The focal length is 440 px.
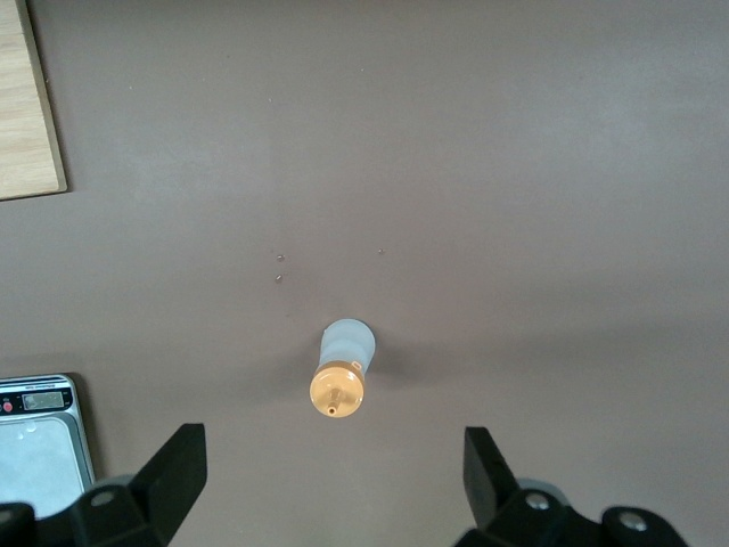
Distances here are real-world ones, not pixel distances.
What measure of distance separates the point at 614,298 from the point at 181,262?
565mm

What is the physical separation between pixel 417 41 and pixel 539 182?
22.6 cm

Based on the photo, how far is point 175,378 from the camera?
602 millimetres

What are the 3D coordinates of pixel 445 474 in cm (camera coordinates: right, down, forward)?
(11.0, 27.9, 61.3)

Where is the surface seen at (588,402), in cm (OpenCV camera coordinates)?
(29.8, 17.2, 59.0)

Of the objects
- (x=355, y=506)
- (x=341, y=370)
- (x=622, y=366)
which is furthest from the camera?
(x=355, y=506)

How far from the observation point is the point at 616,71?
0.52 metres

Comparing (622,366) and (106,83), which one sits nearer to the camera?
(106,83)

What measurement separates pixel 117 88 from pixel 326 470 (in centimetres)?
57.1

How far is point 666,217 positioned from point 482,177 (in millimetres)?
238

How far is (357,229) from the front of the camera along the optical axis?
1.843ft

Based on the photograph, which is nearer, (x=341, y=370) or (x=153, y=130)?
(x=341, y=370)

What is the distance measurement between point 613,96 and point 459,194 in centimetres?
21.6

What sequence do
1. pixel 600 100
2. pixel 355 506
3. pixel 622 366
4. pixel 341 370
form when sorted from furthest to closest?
1. pixel 355 506
2. pixel 622 366
3. pixel 600 100
4. pixel 341 370

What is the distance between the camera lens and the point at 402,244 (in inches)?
22.17

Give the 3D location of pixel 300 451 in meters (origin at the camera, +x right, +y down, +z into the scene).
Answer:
(-0.094, 0.247, 0.614)

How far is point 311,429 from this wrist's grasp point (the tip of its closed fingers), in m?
0.47

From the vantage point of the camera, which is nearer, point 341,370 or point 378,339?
point 341,370

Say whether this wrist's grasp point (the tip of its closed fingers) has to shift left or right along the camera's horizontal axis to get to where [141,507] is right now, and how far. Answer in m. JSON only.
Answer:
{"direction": "left", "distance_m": 0.047}

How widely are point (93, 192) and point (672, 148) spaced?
28.71 inches

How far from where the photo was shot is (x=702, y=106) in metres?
0.53

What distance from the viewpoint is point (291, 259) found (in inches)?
22.46

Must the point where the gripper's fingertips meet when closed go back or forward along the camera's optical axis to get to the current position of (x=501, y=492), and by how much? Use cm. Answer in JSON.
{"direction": "back", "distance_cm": 5.1}

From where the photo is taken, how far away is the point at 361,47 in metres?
0.53

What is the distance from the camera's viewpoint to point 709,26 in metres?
0.51

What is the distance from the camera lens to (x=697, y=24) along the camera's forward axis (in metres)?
0.51

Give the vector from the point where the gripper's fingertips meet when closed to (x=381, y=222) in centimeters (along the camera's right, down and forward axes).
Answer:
(2.8, -12.6, 39.6)
